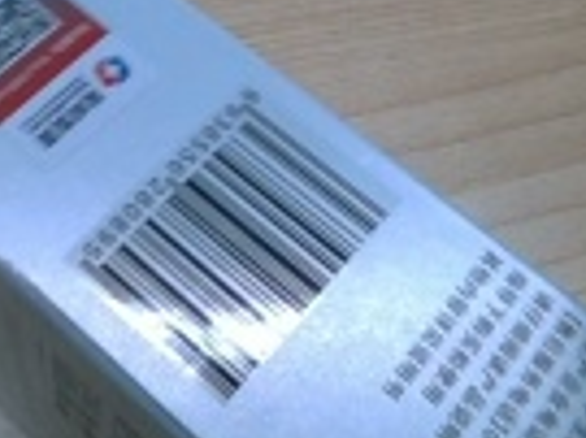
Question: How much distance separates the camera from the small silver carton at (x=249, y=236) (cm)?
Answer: 9.6 centimeters

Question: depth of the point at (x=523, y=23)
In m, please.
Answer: 0.217 meters

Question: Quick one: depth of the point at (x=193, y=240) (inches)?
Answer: 3.7 inches

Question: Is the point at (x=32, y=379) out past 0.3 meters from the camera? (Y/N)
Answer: N

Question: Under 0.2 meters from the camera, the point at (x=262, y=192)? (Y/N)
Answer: Y

